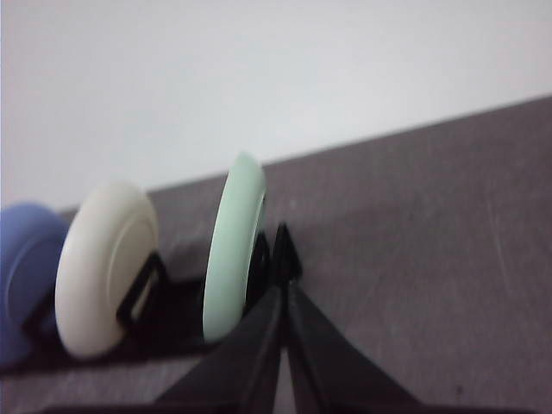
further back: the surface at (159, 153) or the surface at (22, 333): the surface at (159, 153)
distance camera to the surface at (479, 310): 374 millimetres
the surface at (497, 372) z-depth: 321 millimetres
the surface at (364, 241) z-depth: 507 millimetres
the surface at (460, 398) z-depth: 312 millimetres
